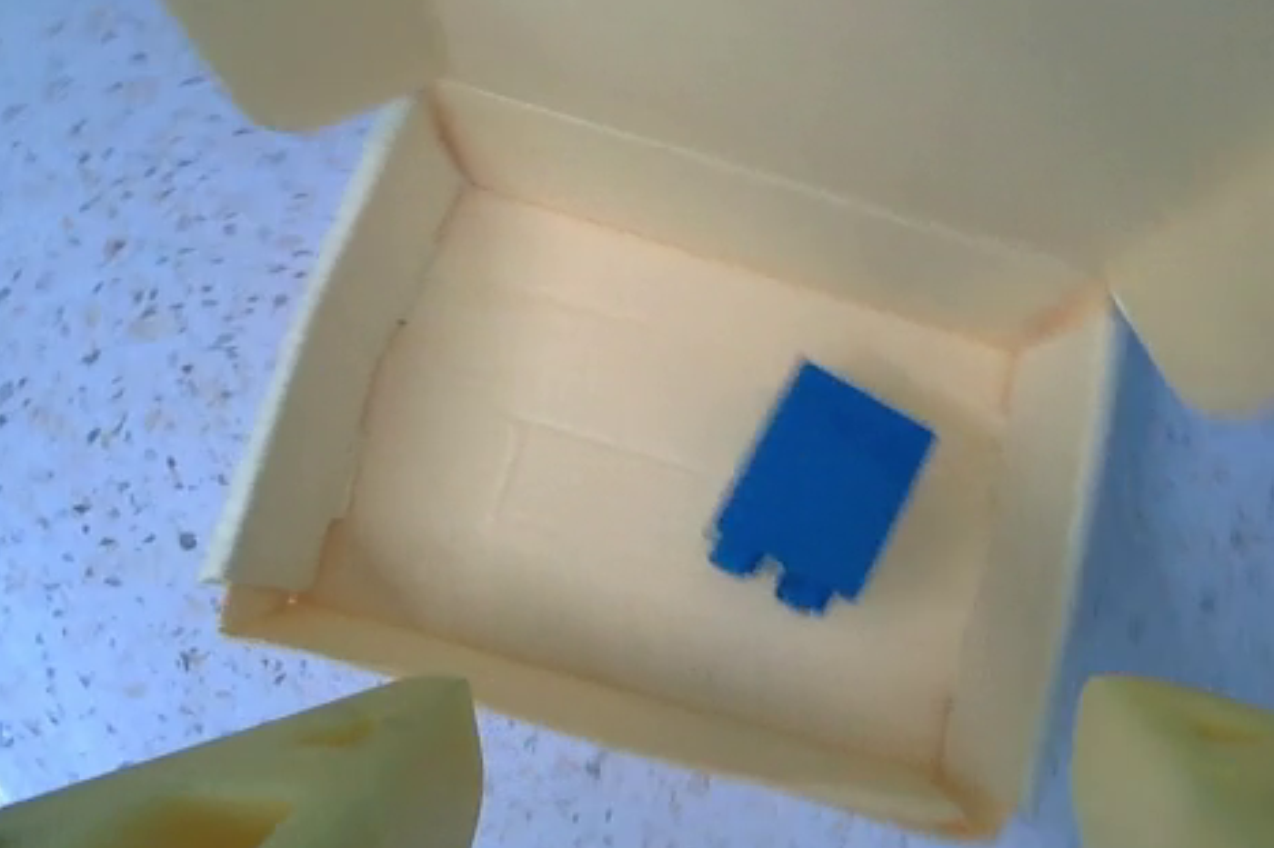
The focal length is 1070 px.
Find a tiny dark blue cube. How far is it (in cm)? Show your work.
Position in the image: (814, 505)
Edges: (781, 566), (871, 398)
Span in the image = √((871 - 781)² + (566 - 398)²) = 191 px
True span ≈ 3.8 cm
Distance from the camera = focal length × true span / span in the image = 1070 × 3.8 / 191 = 21.3 cm
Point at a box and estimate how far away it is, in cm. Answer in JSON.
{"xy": [860, 20], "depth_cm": 16.0}
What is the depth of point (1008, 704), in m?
0.21
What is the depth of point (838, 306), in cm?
25.5
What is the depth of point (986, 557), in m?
0.24
